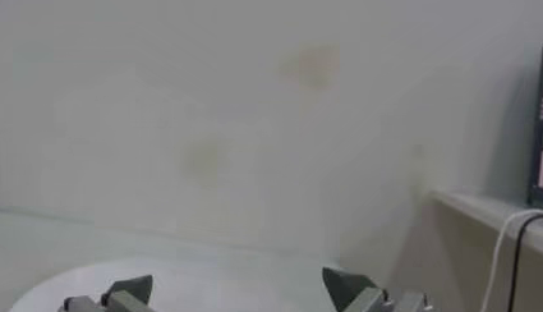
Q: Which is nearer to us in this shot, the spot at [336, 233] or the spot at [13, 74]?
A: The spot at [13, 74].
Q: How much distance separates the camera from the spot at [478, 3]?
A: 28.8 inches.
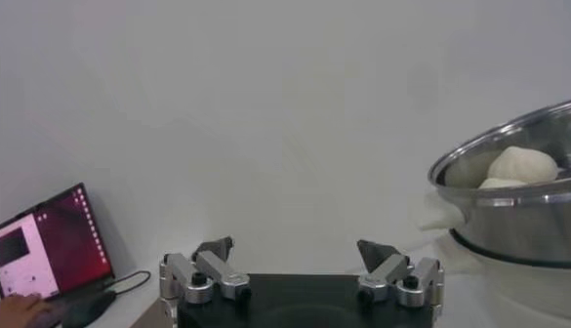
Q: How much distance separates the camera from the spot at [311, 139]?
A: 27.9 inches.
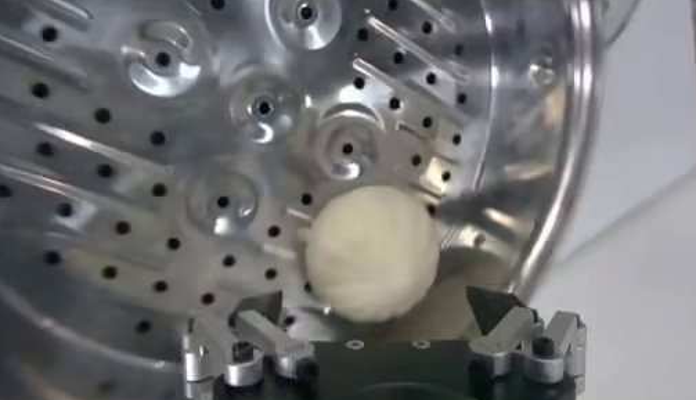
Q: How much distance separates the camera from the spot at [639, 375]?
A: 15.1 inches.
